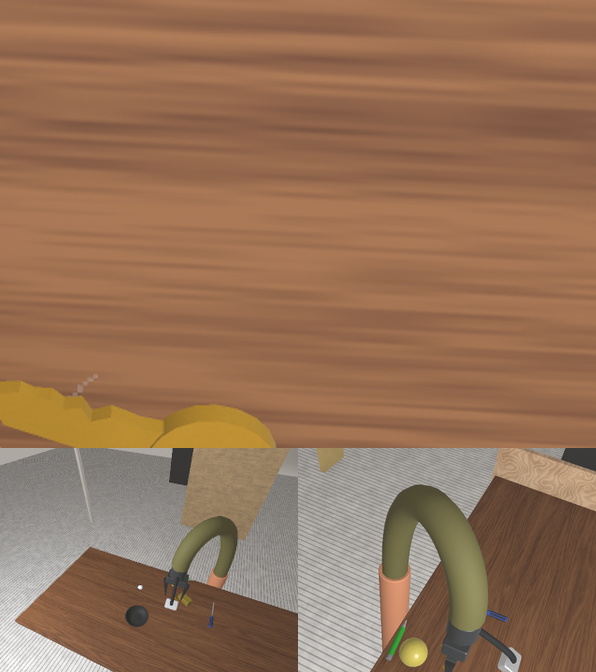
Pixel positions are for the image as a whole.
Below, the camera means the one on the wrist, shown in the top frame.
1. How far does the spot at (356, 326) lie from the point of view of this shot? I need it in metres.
About 0.150 m from the camera.
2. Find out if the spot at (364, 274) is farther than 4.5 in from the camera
yes
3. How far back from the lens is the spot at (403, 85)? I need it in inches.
Approximately 5.2 in.
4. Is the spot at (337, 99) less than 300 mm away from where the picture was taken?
yes
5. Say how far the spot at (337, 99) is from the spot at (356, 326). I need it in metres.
0.036 m
